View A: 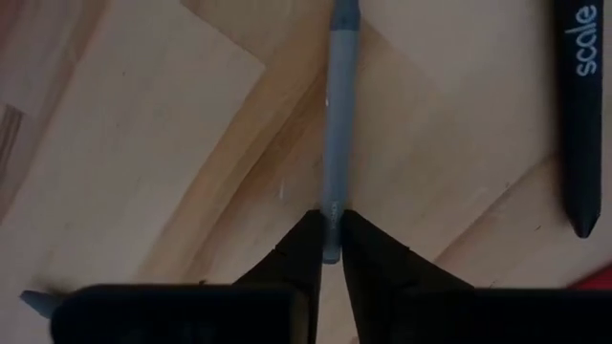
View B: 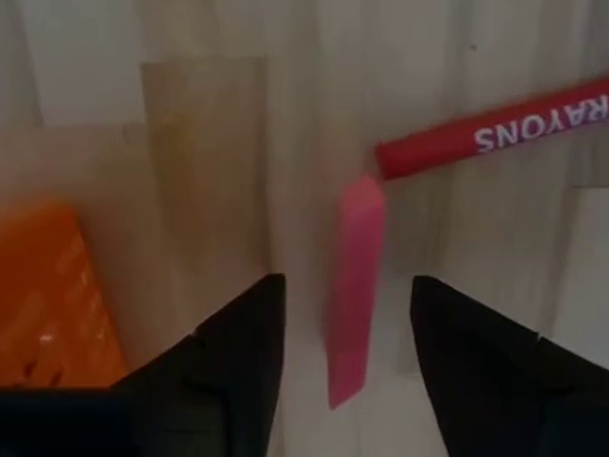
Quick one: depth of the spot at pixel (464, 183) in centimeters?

10.8

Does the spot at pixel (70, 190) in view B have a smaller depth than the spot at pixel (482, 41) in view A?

no

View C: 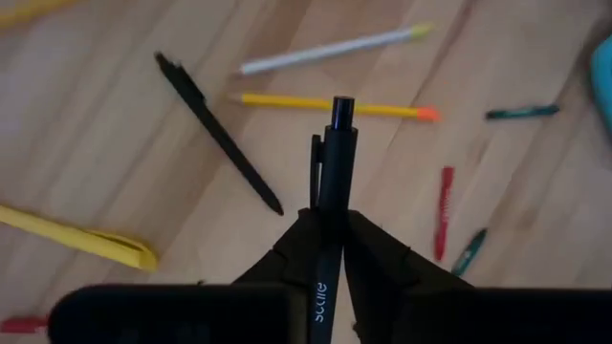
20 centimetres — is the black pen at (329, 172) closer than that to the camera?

yes

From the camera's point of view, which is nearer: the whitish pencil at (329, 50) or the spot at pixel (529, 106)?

whitish pencil at (329, 50)

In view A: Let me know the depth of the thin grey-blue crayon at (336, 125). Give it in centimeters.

9.1

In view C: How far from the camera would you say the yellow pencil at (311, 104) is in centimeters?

24.4

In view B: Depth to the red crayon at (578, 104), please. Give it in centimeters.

9.8

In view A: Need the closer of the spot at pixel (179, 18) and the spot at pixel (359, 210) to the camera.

spot at pixel (179, 18)

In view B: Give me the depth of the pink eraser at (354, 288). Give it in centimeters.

11.5

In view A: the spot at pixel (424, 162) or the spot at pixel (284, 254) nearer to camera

spot at pixel (284, 254)

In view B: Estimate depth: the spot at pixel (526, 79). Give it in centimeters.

10.0

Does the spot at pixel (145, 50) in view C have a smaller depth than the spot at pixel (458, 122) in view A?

no

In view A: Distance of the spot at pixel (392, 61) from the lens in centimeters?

8.9

